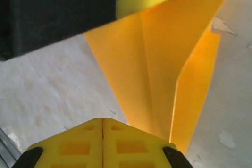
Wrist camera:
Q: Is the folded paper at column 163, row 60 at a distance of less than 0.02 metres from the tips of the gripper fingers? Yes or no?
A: no
